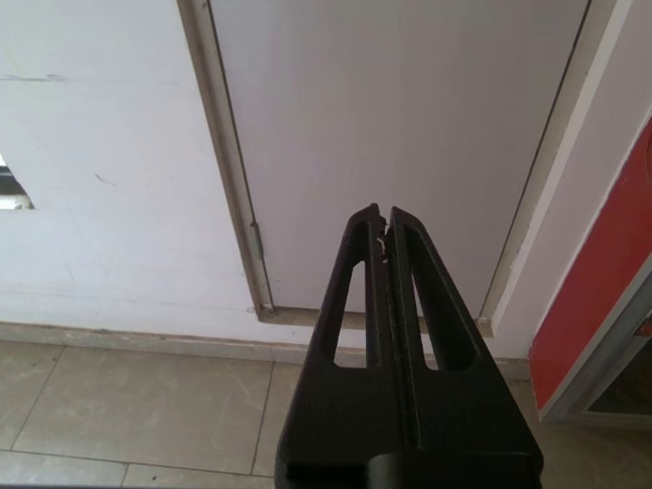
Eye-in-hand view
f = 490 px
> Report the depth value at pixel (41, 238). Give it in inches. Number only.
42.4
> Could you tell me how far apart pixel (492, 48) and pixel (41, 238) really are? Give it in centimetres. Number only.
97.5
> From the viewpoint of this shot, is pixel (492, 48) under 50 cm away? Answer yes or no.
no
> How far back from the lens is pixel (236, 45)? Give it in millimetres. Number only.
731
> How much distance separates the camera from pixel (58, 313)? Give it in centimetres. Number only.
130.5
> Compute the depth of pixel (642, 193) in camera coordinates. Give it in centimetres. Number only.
69.4
